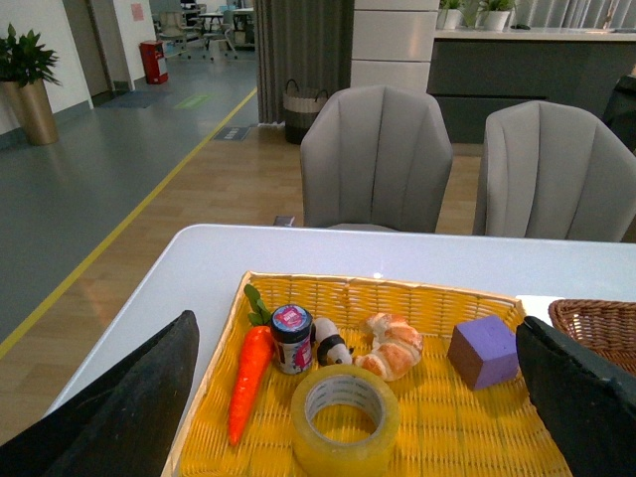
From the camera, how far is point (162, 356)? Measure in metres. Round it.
0.08 metres

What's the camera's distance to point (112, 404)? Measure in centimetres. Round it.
7 centimetres

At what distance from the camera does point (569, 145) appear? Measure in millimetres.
1013 millimetres

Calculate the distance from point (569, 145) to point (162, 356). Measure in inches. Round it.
47 inches

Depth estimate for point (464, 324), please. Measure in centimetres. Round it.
48 centimetres

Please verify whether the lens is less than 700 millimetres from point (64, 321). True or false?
False

